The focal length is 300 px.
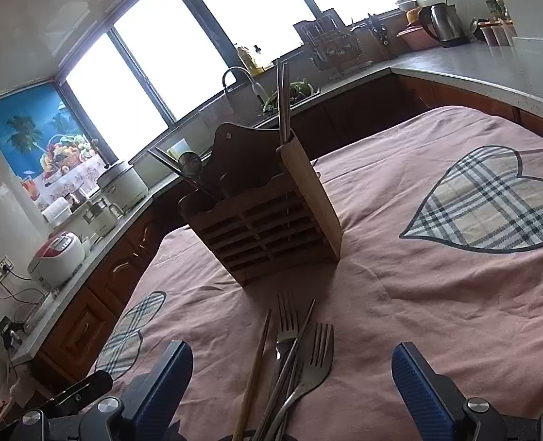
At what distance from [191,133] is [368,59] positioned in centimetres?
124.4

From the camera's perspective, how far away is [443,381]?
0.247ft

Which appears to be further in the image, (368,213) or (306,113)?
(306,113)

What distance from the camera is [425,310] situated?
0.20m

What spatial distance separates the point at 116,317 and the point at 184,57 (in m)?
1.81

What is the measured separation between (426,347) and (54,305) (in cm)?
126.5

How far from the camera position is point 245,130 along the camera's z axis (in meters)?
0.34

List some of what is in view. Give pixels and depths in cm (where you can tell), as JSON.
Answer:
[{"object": "wooden chopstick", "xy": [243, 416], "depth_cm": 20.5}, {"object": "wooden slatted utensil holder", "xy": [264, 227], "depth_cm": 32.3}, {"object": "kettle", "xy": [439, 23]}]

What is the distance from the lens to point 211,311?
0.37 m

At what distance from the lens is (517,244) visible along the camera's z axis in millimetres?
189

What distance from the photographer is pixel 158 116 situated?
2.16 m

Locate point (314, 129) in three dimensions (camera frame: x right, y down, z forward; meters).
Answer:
(0.195, -0.427, 1.339)

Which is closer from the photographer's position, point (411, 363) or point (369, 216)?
point (411, 363)

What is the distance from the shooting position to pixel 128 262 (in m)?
1.32

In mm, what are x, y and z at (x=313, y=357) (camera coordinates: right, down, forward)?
(34, 112, 227)

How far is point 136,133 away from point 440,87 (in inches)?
88.75

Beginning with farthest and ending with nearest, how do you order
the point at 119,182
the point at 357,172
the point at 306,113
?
the point at 119,182, the point at 306,113, the point at 357,172

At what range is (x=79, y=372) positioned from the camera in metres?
0.85
